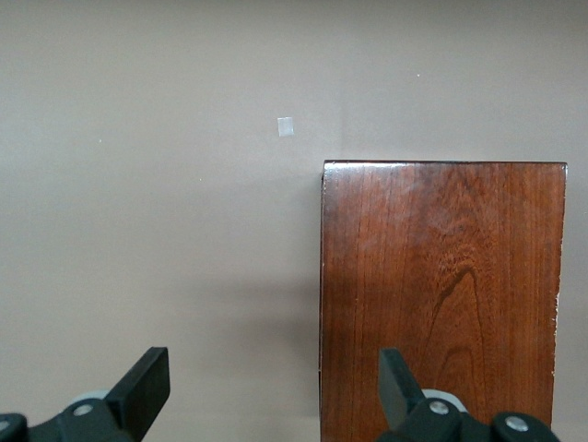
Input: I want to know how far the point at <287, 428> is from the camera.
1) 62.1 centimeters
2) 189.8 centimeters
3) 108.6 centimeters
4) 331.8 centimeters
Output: 1) 62.1 centimeters
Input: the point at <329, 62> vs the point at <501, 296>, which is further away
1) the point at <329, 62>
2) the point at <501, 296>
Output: 1) the point at <329, 62>
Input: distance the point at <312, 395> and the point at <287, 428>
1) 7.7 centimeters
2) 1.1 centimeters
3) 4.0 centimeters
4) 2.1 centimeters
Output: 1) 7.7 centimeters
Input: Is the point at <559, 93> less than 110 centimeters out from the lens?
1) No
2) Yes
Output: 2) Yes
